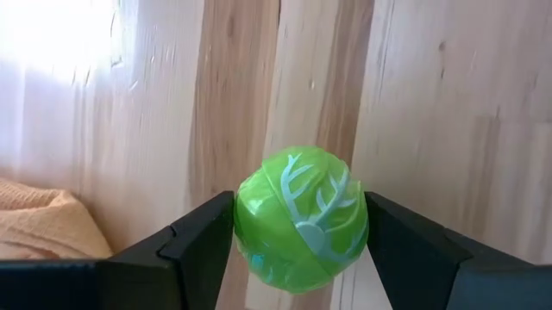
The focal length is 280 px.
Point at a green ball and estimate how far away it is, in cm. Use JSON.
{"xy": [302, 213], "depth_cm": 8.9}
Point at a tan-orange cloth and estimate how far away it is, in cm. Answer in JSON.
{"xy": [48, 228], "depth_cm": 15.6}
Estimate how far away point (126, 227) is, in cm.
17.2
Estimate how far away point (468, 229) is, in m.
0.124
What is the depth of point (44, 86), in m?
0.186
